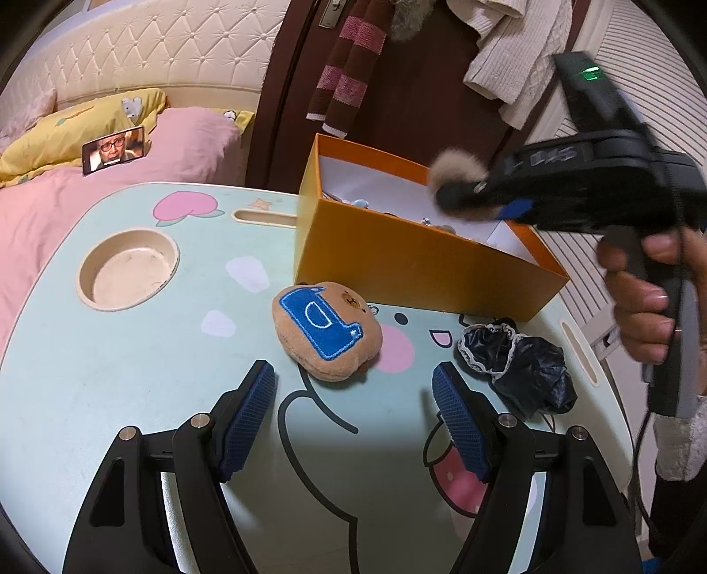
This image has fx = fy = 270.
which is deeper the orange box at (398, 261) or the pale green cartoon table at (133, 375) orange box
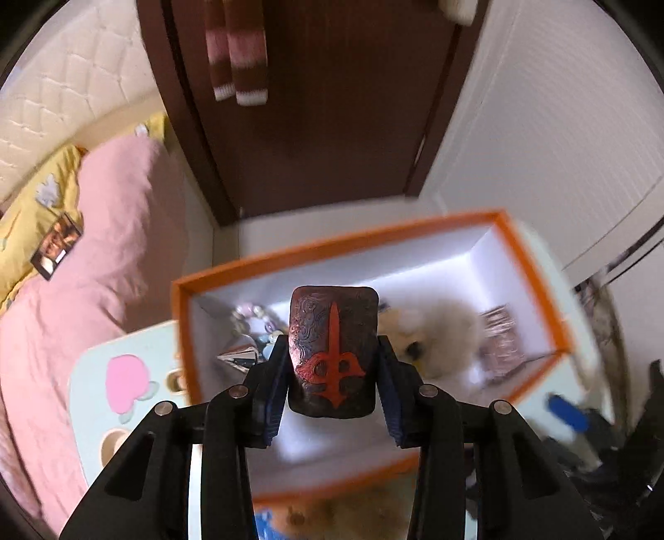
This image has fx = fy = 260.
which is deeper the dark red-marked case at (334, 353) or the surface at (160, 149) surface at (160, 149)
